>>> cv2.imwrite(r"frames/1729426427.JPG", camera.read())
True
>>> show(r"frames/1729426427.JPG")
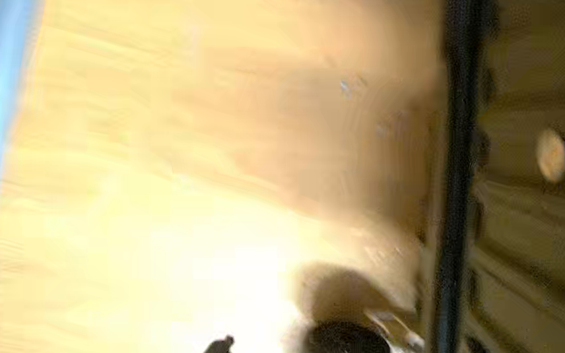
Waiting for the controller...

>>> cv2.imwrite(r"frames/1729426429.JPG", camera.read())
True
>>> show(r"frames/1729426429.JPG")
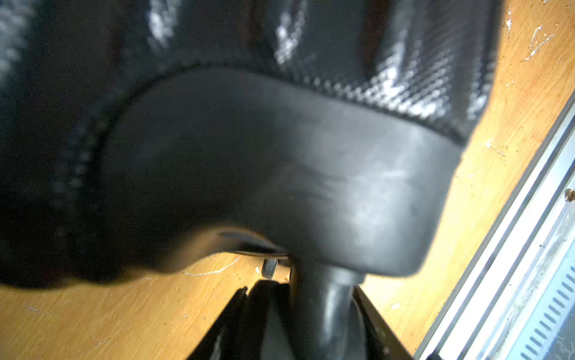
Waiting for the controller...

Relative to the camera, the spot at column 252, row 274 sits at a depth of 243 mm.
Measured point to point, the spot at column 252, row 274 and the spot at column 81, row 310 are 199 mm apart.
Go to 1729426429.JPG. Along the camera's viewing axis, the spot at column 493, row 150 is 272 mm out.
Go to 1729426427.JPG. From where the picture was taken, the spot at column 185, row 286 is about 288 mm away.
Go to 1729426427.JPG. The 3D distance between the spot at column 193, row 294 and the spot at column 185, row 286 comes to 7 mm.
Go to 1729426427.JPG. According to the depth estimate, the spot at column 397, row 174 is 274 mm from the camera.
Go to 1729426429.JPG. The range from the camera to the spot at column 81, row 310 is 231 mm.
